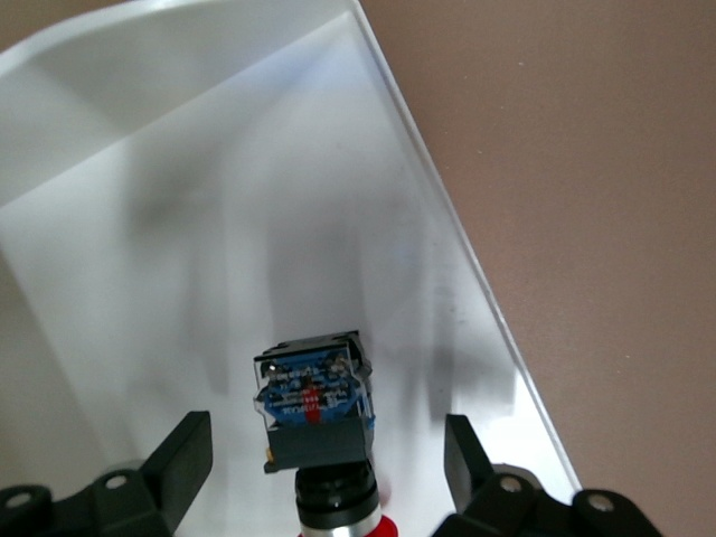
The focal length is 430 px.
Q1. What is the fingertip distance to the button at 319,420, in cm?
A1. 2.6 cm

